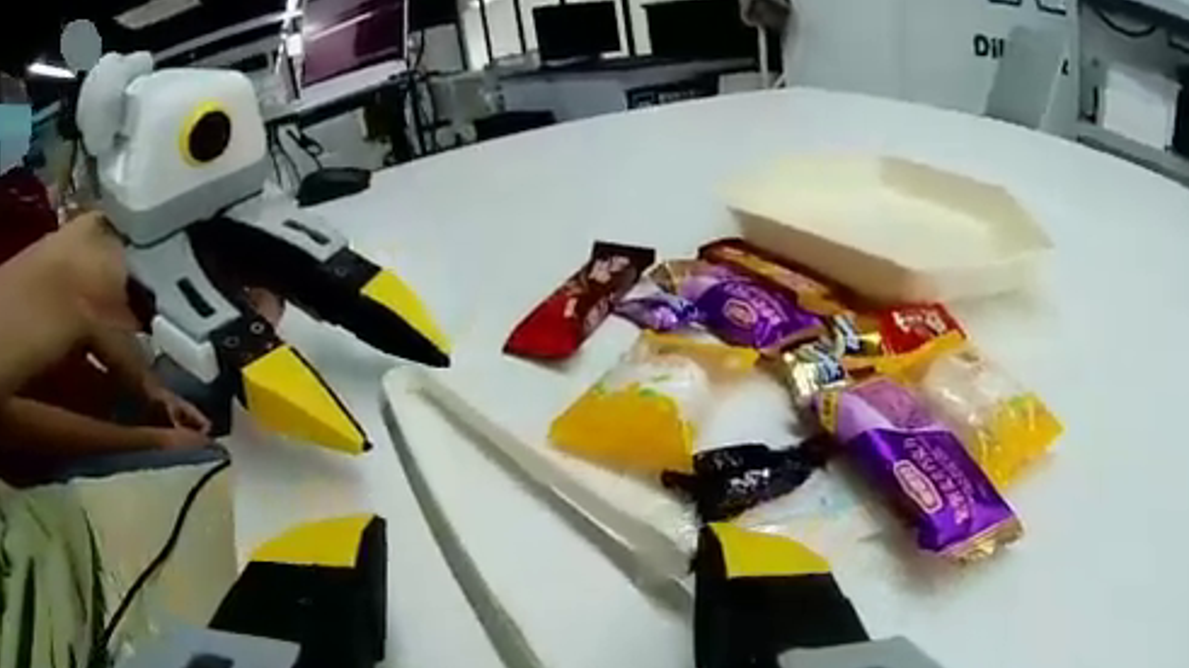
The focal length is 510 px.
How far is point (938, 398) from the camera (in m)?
0.127
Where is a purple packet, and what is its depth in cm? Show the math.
Pixel: (657, 308)
Edge pixels: (613, 311), (696, 311)
Apparent size = 696 − 613 = 83 px
Real size ≈ 3.9 cm
Depth = focal length × real size ÷ apparent size = 510 × 3.9 ÷ 83 = 24.0 cm
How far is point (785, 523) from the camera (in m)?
0.123
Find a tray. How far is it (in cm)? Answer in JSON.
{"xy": [899, 228], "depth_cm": 27.0}
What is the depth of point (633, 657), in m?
0.098
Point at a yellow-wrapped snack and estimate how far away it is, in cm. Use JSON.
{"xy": [635, 422], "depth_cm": 15.3}
